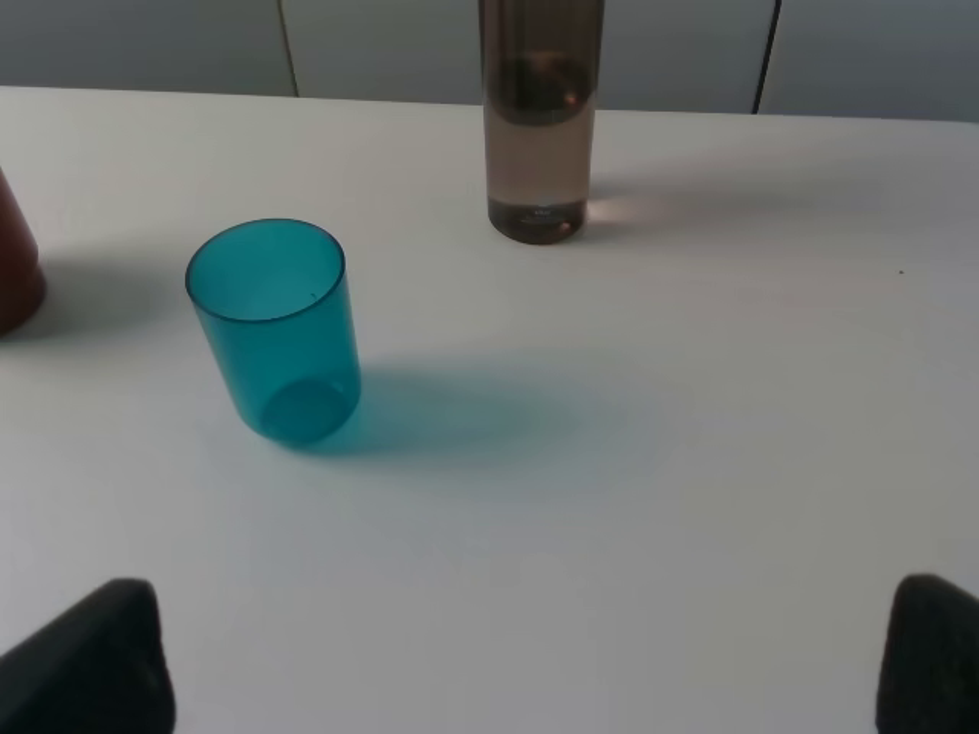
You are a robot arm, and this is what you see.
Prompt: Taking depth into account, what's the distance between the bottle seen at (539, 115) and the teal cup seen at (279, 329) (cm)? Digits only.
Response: 20.2

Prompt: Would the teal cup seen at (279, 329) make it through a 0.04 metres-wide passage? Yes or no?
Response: No

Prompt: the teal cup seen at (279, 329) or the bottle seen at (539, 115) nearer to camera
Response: teal cup

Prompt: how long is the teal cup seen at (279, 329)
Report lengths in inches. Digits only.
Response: 4.5

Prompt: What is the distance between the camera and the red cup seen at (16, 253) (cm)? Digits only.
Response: 50.5

